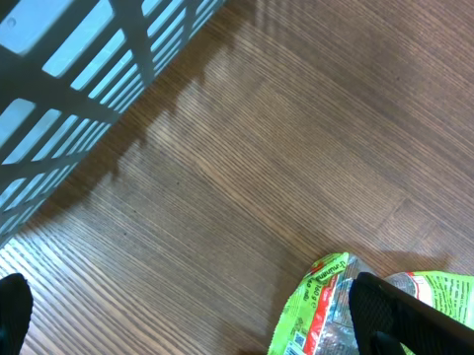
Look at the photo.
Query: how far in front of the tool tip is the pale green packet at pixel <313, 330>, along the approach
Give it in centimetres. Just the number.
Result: 10.3
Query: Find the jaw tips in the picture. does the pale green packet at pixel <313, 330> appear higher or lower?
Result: lower
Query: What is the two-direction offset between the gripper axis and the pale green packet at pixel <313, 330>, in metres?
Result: right by 0.097, down by 0.148
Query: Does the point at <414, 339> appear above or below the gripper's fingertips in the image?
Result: below
